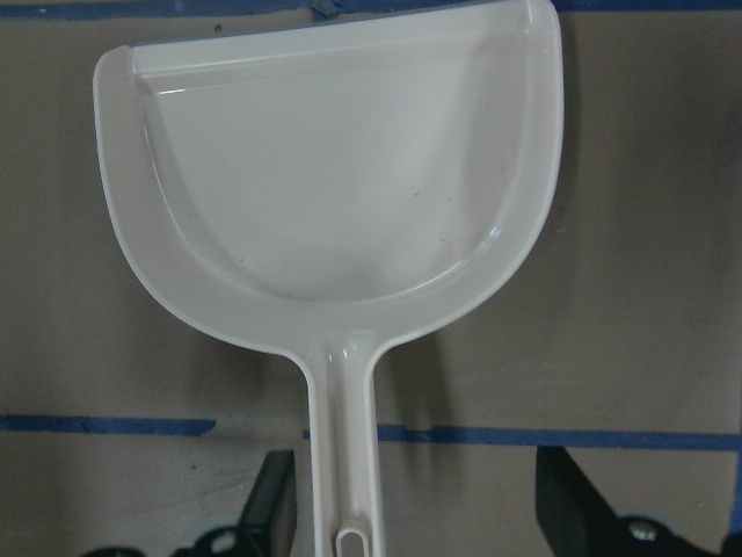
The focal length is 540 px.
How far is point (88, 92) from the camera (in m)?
0.312
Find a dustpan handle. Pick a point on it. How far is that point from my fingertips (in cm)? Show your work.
Where the fingertips would meet: at (413, 472), depth ≈ 16.0 cm
Dustpan handle: at (346, 484), depth ≈ 24.3 cm
Forward = object depth - fingertip depth = 24.3 - 16.0 = 8.3 cm
Right of the fingertips ≈ -2.4 cm
Down from the fingertips ≈ 3.5 cm
Straight-line distance = √(forward² + right² + down²) = √(8.3² + (-2.4)² + 3.5²) = 9.3 cm
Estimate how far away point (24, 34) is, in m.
0.312
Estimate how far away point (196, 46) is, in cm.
30.6
